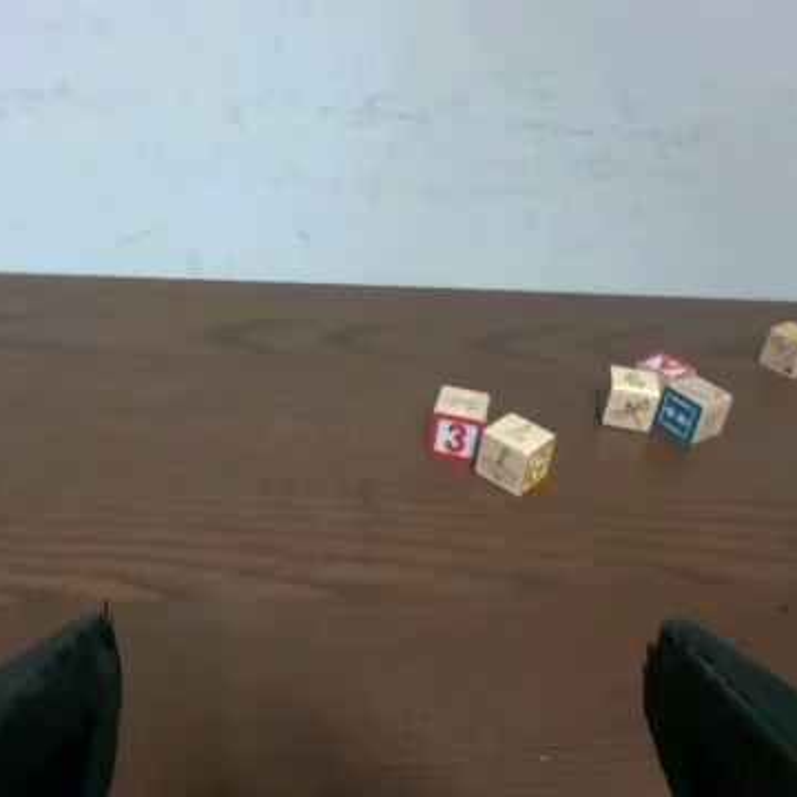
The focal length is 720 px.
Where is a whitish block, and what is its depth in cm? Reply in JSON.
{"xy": [634, 395], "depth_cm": 44.4}
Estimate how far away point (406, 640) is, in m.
0.30
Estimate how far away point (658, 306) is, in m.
0.63
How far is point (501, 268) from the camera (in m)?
0.62
